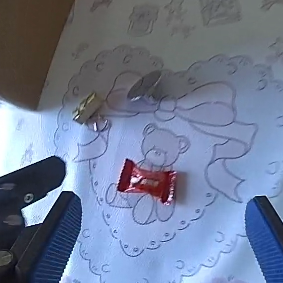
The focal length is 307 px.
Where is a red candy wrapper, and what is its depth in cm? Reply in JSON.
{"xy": [149, 181], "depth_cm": 24.7}
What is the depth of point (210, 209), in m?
0.240
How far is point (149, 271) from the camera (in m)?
0.242
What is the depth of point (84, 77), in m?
0.312
